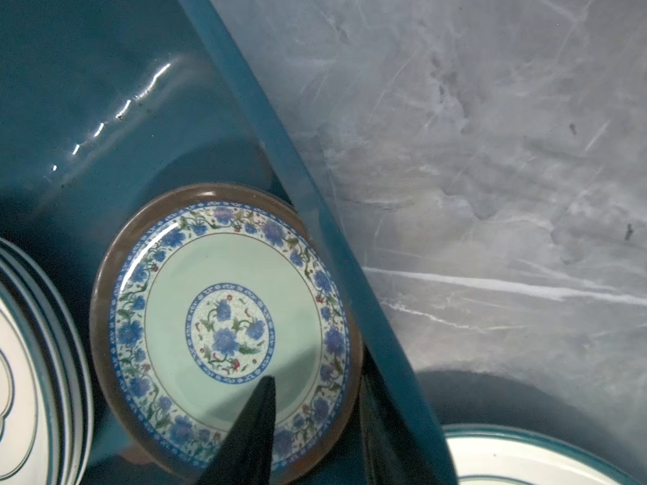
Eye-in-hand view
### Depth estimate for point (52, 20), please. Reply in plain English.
About 4.2 inches.

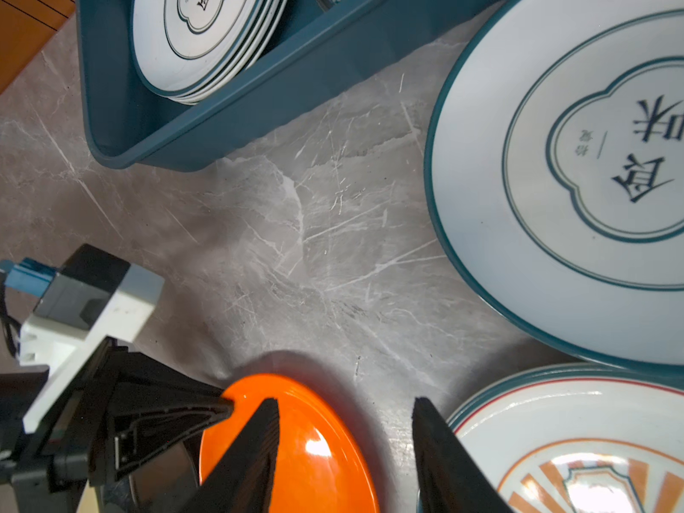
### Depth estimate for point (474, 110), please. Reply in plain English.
About 6.2 inches.

